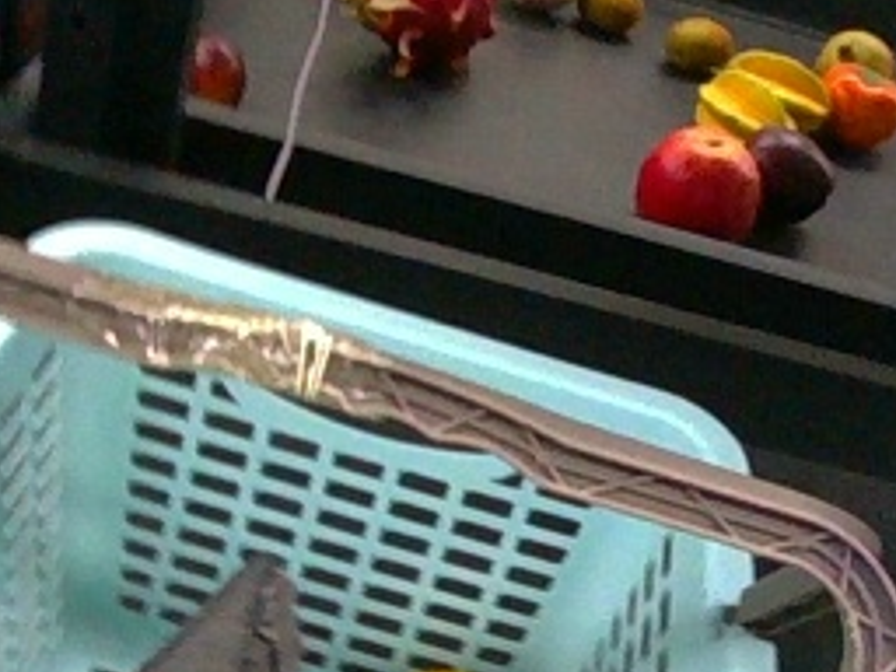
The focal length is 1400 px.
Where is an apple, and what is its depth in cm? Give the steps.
Pixel: (698, 176)
Edges: (643, 166), (759, 193)
Size in pixels = √((759 − 643)² + (193 − 166)²) = 119 px
Physical size ≈ 9.1 cm
Depth = focal length × physical size ÷ size in pixels = 1400 × 9.1 ÷ 119 = 107.1 cm
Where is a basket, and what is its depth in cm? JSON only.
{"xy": [5, 533], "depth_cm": 51.1}
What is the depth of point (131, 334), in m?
0.310
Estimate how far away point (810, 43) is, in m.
1.546
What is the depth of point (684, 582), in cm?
49.9
